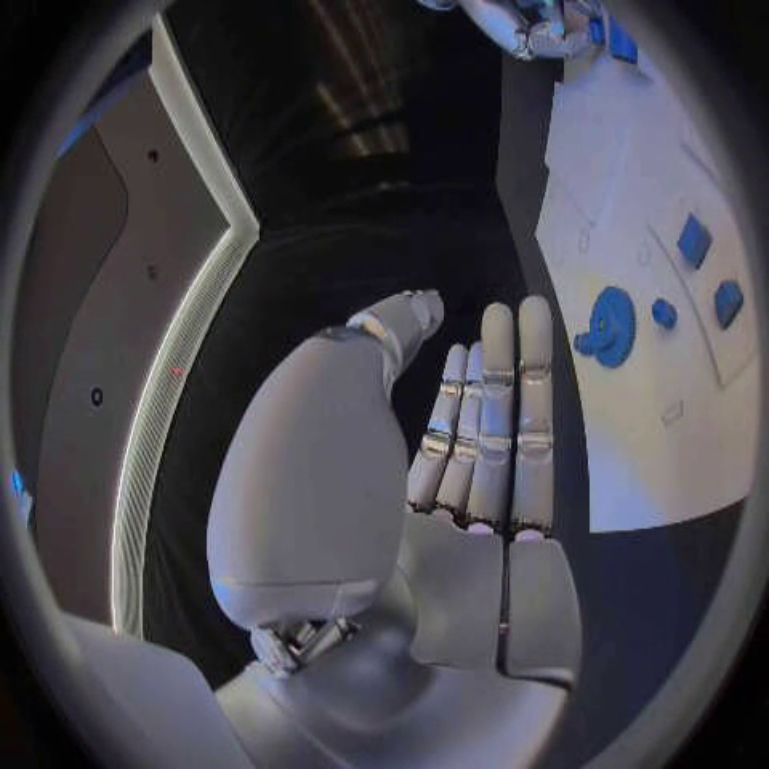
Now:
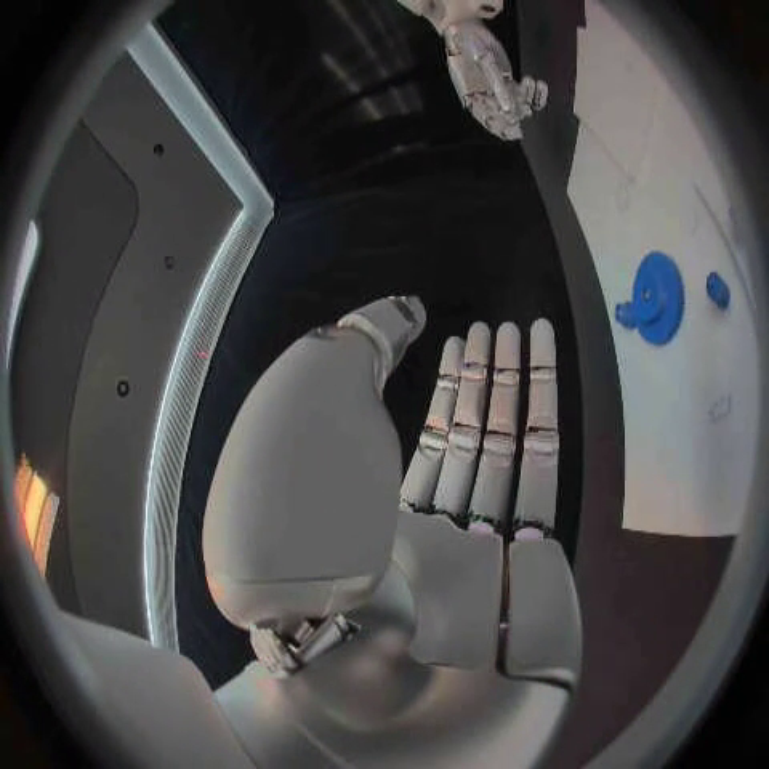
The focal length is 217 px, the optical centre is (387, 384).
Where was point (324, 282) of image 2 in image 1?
[305, 310]
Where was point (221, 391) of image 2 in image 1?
[197, 411]
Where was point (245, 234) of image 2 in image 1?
[229, 254]
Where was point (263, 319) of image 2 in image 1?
[243, 341]
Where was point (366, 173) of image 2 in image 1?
[350, 207]
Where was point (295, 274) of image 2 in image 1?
[277, 300]
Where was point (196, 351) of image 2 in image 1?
[172, 367]
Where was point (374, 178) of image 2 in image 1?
[357, 212]
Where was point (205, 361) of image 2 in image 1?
[181, 378]
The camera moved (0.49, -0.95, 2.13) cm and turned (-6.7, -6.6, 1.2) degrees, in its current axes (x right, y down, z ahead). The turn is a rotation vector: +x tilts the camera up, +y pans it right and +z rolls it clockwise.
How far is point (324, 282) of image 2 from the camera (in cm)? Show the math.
Match in image 1: (305, 310)
Lens distortion: too large to triangulate
Estimated depth ≈ 84.9 cm
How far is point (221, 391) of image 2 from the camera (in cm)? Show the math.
Match in image 1: (197, 411)
Lens distortion: too large to triangulate
Estimated depth ≈ 98.6 cm
